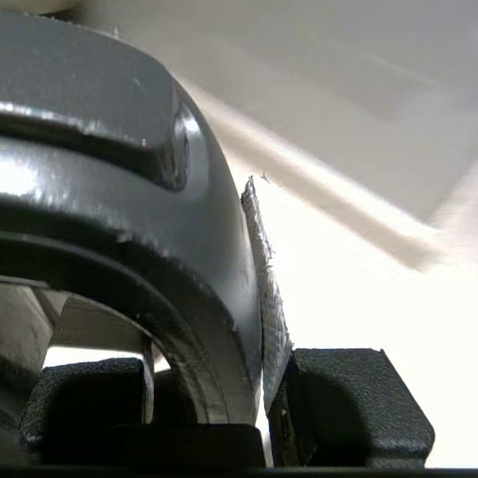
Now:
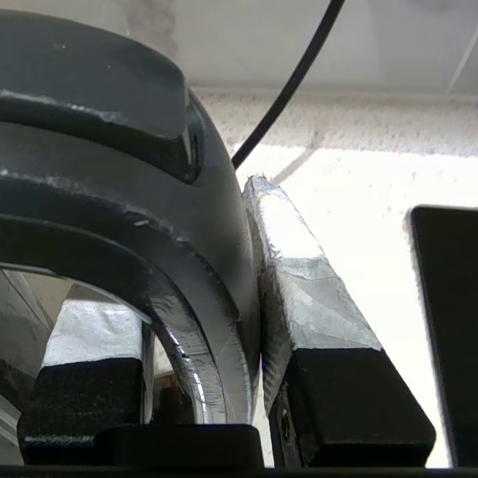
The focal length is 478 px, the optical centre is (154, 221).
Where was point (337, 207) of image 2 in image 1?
[349, 186]
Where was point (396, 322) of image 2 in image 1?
[392, 254]
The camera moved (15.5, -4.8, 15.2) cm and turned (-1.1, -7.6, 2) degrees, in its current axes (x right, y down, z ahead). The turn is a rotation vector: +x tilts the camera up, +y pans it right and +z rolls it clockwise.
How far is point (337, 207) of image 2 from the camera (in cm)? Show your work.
In image 1: (349, 186)
Lens distortion: small
Without the rotation = (349, 186) rotated by (1.1, 7.6, -2) degrees = (426, 166)
Parallax in x = 426 - 337 = 89 px
Pixels from centre = 426 - 154 = 272 px
Depth = (focal length * move right - pixels from centre * move ahead) / parallax = (478 * 15.5 - 272 * 15.2) / 89 = (7409 - 4134.4) / 89 = 3274.6 / 89 = 36.8 cm
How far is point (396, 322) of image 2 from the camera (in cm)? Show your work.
In image 1: (392, 254)
Lens distortion: small
Without the rotation = (392, 254) rotated by (1.1, 7.6, -2) degrees = (478, 237)
Parallax in y = 237 - 322 = -85 px
Pixels from centre = 237 - 221 = 16 px
Depth = (focal length * move down - pixels from centre * move ahead) / parallax = (478 * (-4.8) - 16 * 15.2) / (-85) = (-2294.4 - 243.2) / (-85) = -2537.6 / (-85) = 29.9 cm
